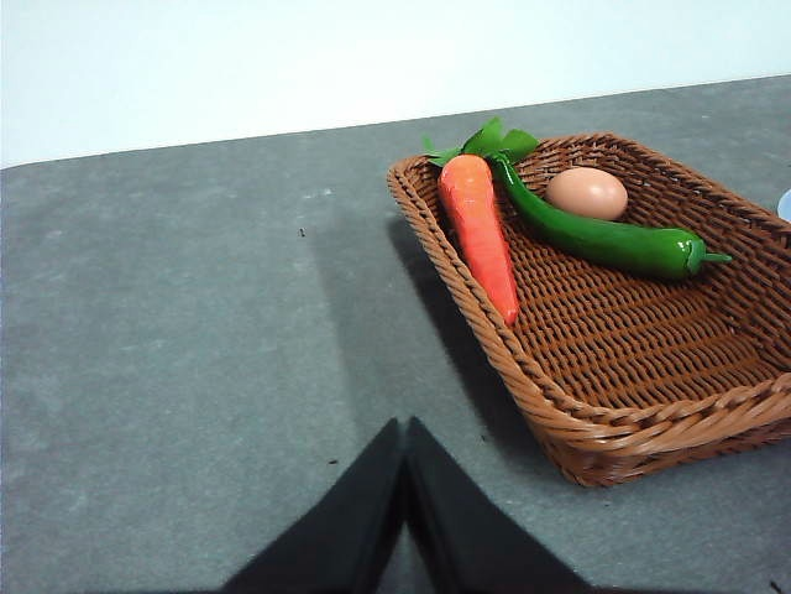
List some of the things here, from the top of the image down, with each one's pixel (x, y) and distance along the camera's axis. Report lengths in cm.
- orange carrot: [465, 182]; 37.8 cm
- brown egg: [591, 192]; 40.4 cm
- green chili pepper: [668, 253]; 33.6 cm
- brown wicker basket: [618, 376]; 29.3 cm

